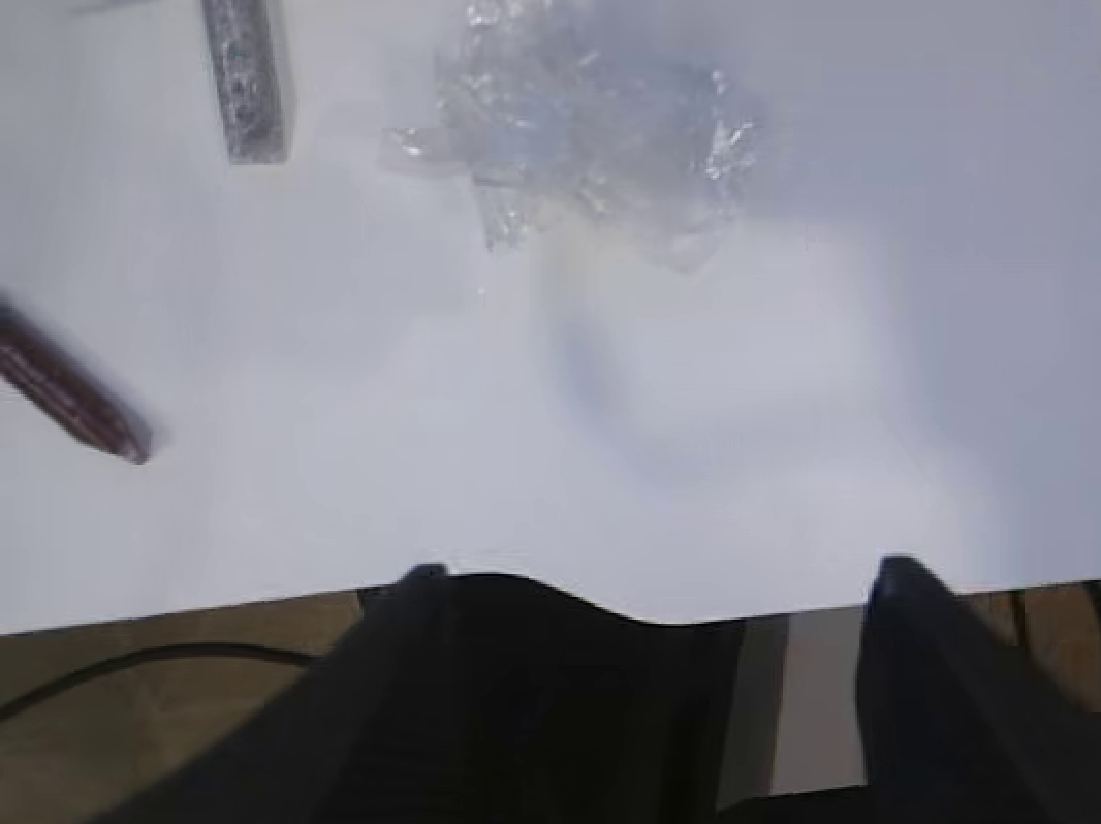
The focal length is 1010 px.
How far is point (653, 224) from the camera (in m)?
0.284
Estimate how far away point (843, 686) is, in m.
0.782
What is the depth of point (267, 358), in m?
0.314
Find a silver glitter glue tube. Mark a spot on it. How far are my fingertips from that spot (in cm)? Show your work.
Where the fingertips would meet: at (654, 588), depth ≈ 12.1 cm
Silver glitter glue tube: at (236, 100), depth ≈ 28.6 cm
Forward = object depth - fingertip depth = 28.6 - 12.1 = 16.5 cm
Right of the fingertips ≈ -11.9 cm
Down from the fingertips ≈ -10.3 cm
Straight-line distance = sqrt(forward^2 + right^2 + down^2) = sqrt(16.5^2 + (-11.9)^2 + (-10.3)^2) = 22.8 cm
